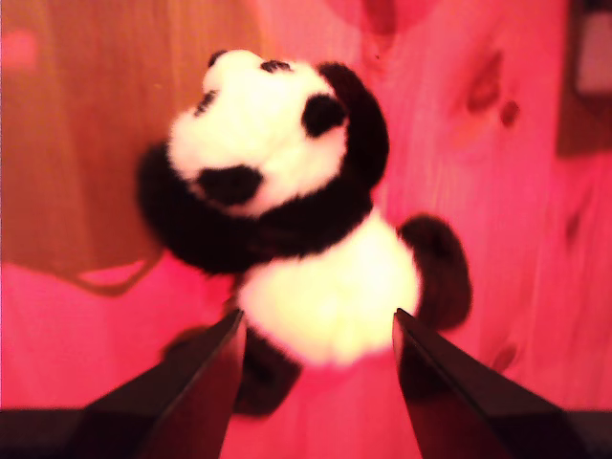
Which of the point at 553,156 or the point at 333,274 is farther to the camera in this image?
the point at 553,156

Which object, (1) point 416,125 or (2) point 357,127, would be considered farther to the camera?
(1) point 416,125

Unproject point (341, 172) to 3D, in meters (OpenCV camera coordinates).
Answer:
(0.013, -0.025, 0.189)

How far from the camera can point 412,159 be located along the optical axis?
26.6cm

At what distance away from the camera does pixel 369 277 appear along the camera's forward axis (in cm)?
19.7

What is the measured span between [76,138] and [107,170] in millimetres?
19

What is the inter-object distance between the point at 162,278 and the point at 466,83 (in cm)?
21.0

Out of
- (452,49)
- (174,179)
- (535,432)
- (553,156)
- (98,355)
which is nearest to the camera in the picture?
(535,432)

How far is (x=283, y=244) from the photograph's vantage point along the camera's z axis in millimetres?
191

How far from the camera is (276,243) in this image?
0.191m

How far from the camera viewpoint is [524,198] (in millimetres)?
309

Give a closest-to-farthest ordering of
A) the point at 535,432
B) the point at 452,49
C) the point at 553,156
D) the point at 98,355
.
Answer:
the point at 535,432 < the point at 98,355 < the point at 452,49 < the point at 553,156

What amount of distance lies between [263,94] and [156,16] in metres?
0.068

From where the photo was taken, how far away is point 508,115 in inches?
11.21

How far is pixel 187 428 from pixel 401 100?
21.5 centimetres

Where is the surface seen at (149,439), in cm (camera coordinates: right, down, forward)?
(-2.7, 3.5, 7.2)

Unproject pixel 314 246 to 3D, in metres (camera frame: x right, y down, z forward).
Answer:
(0.001, 0.007, 0.189)

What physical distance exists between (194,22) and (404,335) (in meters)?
0.169

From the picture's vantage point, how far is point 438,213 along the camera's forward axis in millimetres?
283

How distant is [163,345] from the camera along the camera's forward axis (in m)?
0.233

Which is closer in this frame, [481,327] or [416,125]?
[416,125]

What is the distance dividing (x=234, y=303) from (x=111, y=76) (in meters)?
0.126

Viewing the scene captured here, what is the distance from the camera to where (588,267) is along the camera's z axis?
355 mm
